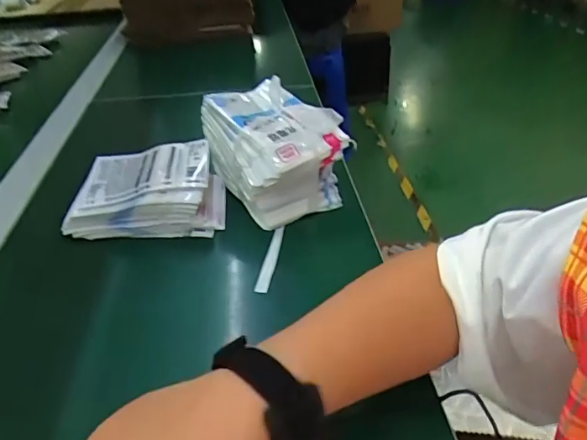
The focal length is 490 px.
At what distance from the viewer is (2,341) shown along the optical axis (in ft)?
1.773

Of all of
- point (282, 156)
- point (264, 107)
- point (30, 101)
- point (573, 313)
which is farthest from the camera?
point (30, 101)

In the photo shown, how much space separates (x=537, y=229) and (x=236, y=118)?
33.8cm

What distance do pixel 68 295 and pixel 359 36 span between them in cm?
219.2

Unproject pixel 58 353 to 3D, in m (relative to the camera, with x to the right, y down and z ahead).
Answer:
(-0.264, 0.150, 0.550)

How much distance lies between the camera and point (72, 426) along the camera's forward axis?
56.8 cm

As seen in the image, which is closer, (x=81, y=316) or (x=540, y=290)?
(x=540, y=290)

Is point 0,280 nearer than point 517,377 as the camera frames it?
No

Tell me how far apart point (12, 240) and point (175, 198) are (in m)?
0.171

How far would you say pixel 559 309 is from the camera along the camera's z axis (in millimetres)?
271

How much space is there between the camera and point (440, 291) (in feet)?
1.034

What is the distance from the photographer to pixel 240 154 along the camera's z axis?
1.719 ft

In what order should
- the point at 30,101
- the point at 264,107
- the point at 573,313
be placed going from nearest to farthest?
the point at 573,313
the point at 264,107
the point at 30,101

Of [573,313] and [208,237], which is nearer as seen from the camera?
[573,313]

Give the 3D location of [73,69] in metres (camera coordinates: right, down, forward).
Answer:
(-0.564, -0.387, 1.257)

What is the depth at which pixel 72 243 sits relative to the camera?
52.4 centimetres

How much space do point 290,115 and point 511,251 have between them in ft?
1.038

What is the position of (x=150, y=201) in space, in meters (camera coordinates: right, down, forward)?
(-0.151, -0.019, 0.520)

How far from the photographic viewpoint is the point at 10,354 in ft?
1.786

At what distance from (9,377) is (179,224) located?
26.1 centimetres

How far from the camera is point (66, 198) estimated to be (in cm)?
107.0

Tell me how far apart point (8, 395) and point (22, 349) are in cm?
5.7

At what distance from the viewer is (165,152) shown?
60.3 cm
